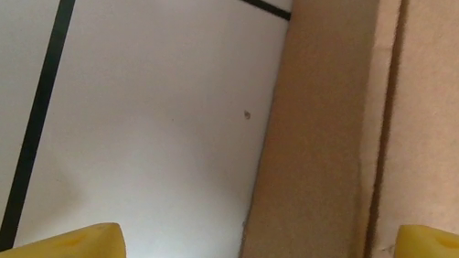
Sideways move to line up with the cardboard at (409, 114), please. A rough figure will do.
Just about 44 millimetres to the right.
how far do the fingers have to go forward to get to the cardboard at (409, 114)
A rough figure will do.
About 27 millimetres.
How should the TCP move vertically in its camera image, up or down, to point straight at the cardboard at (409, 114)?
Up, toward the cardboard at (409, 114).
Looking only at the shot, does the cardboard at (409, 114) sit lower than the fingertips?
No.
